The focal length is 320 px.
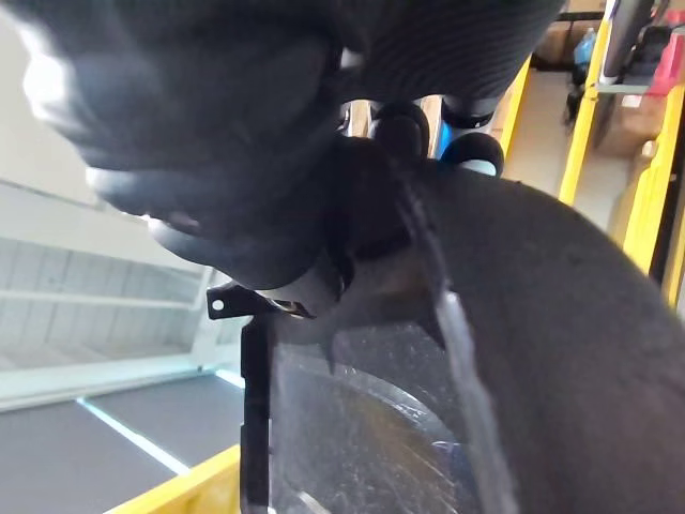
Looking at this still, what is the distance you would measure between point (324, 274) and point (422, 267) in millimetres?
25

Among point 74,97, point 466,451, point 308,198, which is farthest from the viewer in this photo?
point 466,451

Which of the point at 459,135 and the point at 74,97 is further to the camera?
the point at 459,135

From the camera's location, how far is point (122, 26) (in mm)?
38

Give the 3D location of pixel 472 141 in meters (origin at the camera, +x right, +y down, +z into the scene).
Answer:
(0.044, -0.041, 0.104)

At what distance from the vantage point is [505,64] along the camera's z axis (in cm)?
6.4

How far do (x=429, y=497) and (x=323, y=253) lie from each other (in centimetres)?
9.1

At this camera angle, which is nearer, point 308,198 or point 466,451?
point 308,198

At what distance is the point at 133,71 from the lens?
0.126ft

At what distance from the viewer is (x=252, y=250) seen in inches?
2.43

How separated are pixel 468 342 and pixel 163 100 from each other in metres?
0.052

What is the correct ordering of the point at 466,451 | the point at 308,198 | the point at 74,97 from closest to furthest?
the point at 74,97 < the point at 308,198 < the point at 466,451

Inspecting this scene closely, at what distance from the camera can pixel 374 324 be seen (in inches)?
3.20

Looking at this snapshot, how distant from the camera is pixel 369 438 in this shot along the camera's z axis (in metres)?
0.088

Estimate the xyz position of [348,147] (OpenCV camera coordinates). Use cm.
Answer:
(0.3, -2.8, 7.4)

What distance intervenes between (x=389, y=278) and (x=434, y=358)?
0.065 feet

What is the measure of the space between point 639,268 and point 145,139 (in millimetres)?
111

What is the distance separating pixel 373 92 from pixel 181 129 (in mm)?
38

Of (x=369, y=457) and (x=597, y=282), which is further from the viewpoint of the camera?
(x=369, y=457)

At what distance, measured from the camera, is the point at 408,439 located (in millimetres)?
81

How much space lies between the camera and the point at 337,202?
0.073m

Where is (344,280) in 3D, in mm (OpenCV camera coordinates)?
(2, 3, 81)

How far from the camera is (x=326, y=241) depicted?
0.075 metres
